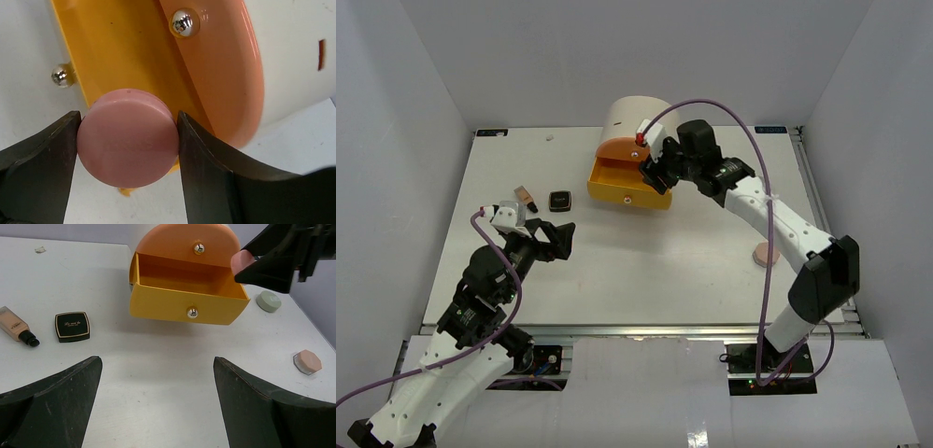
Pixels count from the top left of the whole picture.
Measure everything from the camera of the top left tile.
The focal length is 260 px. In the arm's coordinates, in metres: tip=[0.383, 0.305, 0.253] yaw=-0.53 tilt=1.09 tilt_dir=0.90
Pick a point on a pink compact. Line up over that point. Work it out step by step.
Pink compact: at (128, 137)
Spot straight below the gripper: (128, 118)
Error right in the picture: about -0.004 m
Error up in the picture: about -0.011 m
Picture right, in the arm's axes = (cos(yaw), sin(yaw)) = (cos(-0.53), sin(-0.53)) = (0.863, -0.506)
Picture up, in the arm's axes = (-sin(yaw), cos(yaw)) = (0.506, 0.863)
Move = error right * picture right + error up * picture up = -0.004 * (0.863, -0.506) + (-0.011) * (0.506, 0.863) = (-0.009, -0.007) m
Target = tip + move = (0.383, 0.305) + (-0.009, -0.007) = (0.374, 0.298) m
Distance to move = sqrt((-0.009)^2 + (-0.007)^2) = 0.011 m
Lined up before the move (within 0.02 m)? 0.011 < 0.02, so yes
